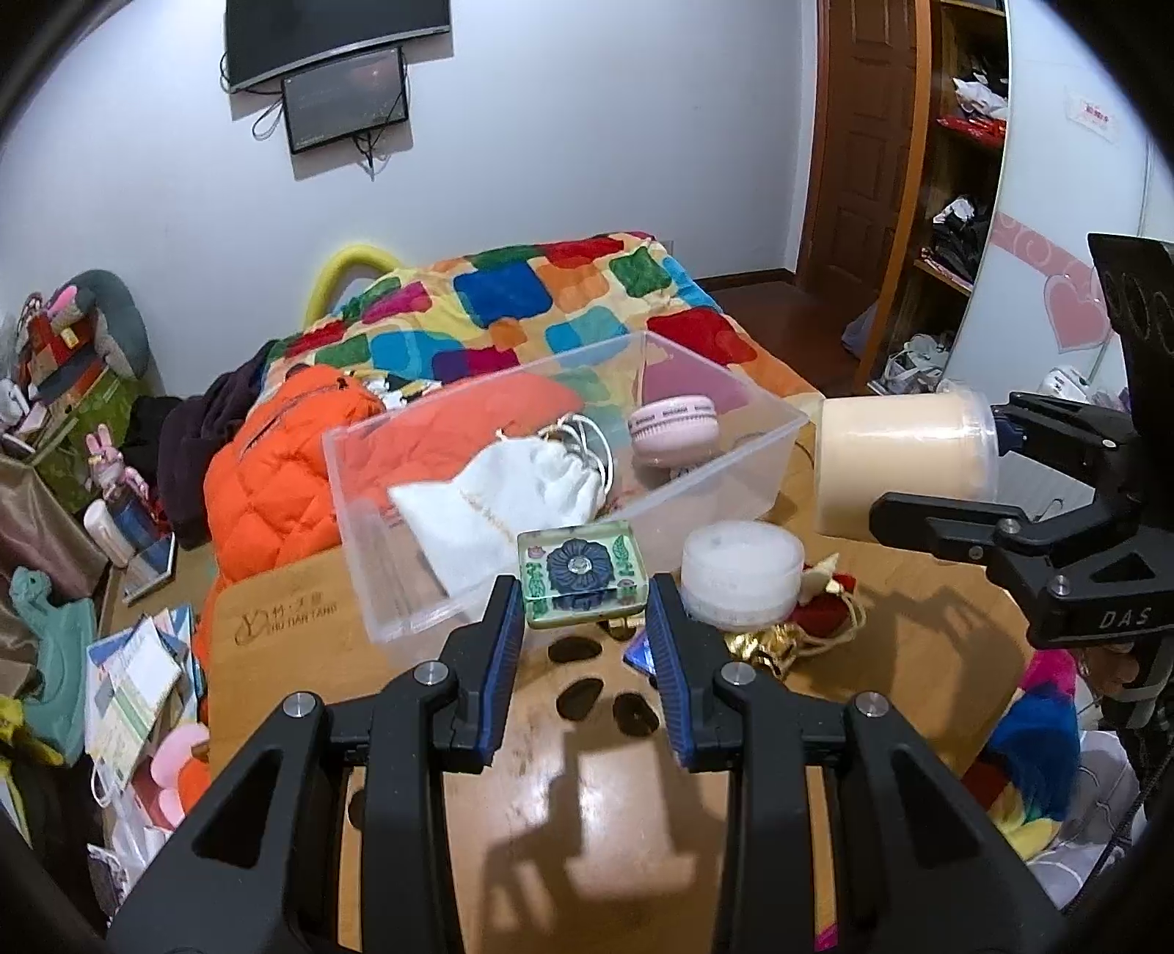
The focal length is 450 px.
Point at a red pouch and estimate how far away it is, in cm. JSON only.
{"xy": [822, 613], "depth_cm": 20.8}
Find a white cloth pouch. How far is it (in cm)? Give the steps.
Pixel: (507, 492)
Edge pixels: (419, 547), (590, 469)
Size in pixels = sqrt((590 - 419)**2 + (547 - 469)**2) = 188 px
True size ~ 10.2 cm
Depth = focal length * true size / size in pixels = 450 * 10.2 / 188 = 24.4 cm
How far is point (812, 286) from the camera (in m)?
2.099
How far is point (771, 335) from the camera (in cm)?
179.0
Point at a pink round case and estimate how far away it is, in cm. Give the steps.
Pixel: (672, 430)
Edge pixels: (631, 443), (720, 428)
Size in pixels = sqrt((720 - 631)**2 + (443 - 428)**2) = 90 px
True size ~ 5.9 cm
Depth = focal length * true size / size in pixels = 450 * 5.9 / 90 = 29.5 cm
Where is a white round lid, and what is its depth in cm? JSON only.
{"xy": [742, 573], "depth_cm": 20.0}
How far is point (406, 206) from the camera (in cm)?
128.1
